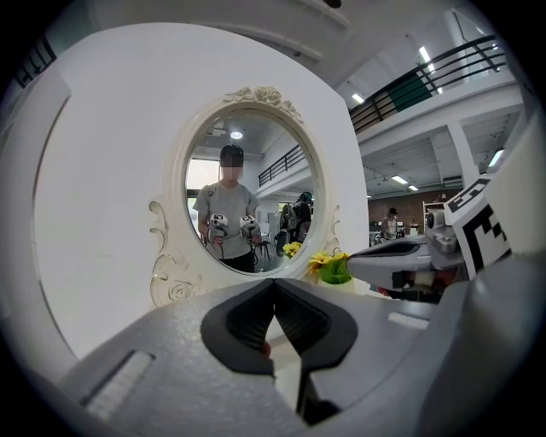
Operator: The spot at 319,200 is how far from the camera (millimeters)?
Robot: 478 mm.
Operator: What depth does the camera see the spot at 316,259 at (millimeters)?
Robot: 367 mm.
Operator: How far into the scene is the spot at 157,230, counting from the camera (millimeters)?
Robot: 237 mm.
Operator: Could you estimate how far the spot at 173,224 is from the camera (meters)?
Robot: 0.254 m.
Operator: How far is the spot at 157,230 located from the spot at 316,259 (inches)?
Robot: 16.9 in.
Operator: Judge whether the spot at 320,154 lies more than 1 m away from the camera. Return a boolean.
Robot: False
